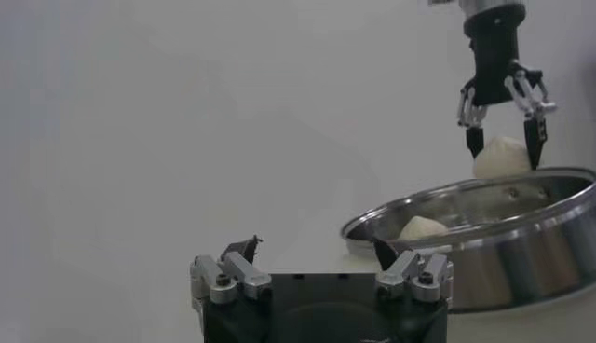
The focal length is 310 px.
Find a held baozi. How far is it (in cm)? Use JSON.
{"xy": [502, 157], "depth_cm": 37.8}
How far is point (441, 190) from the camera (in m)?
0.504
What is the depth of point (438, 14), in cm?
72.2
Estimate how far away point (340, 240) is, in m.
0.694
